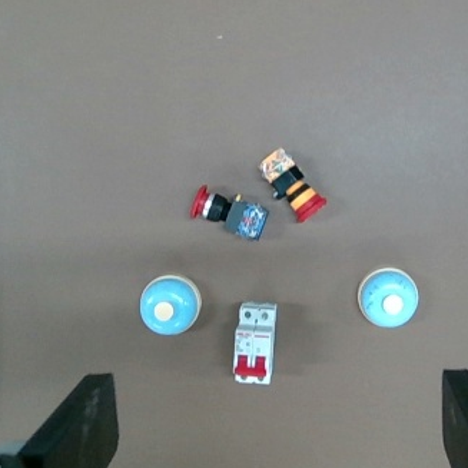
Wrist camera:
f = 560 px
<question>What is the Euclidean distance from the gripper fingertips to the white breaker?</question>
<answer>Roughly 39.7 centimetres</answer>
